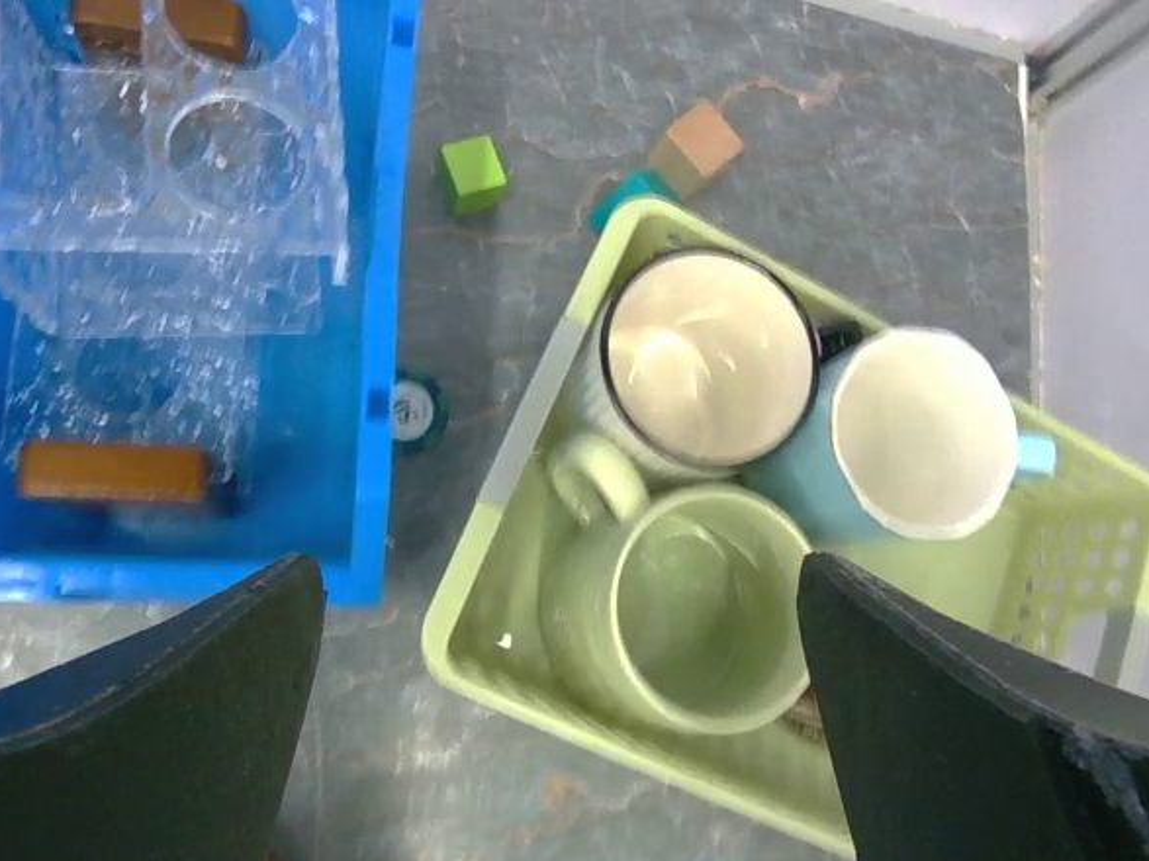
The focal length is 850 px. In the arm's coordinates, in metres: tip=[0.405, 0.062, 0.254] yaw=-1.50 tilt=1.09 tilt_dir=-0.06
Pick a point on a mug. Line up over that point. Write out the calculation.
Mug: at (903, 458)
Spot straight below the gripper: (451, 599)
Error right in the picture: about 0.166 m
Error up in the picture: about 0.053 m
Picture right, in the arm's axes = (cos(yaw), sin(yaw)) = (cos(-1.50), sin(-1.50)) = (0.071, -0.997)
Picture up, in the arm's axes = (-sin(yaw), cos(yaw)) = (0.997, 0.071)
Move = error right * picture right + error up * picture up = 0.166 * (0.071, -0.997) + 0.053 * (0.997, 0.071) = (0.065, -0.162) m
Target = tip + move = (0.405, 0.062) + (0.065, -0.162) = (0.470, -0.100) m
Length of the move = sqrt(0.065^2 + (-0.162)^2) = 0.175 m
Lined up before moving (within 0.02 m)? 0.175 >= 0.02, so no
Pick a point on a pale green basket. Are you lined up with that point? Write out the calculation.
Pale green basket: at (1057, 568)
Spot straight below the gripper: (451, 599)
Error right in the picture: about 0.309 m
Error up in the picture: about 0.020 m
Picture right, in the arm's axes = (cos(yaw), sin(yaw)) = (cos(-1.50), sin(-1.50)) = (0.071, -0.997)
Picture up, in the arm's axes = (-sin(yaw), cos(yaw)) = (0.997, 0.071)
Move = error right * picture right + error up * picture up = 0.309 * (0.071, -0.997) + 0.020 * (0.997, 0.071) = (0.042, -0.307) m
Target = tip + move = (0.405, 0.062) + (0.042, -0.307) = (0.447, -0.245) m
Length of the move = sqrt(0.042^2 + (-0.307)^2) = 0.310 m
Lined up (within 0.02 m)? 0.310 >= 0.02, so no
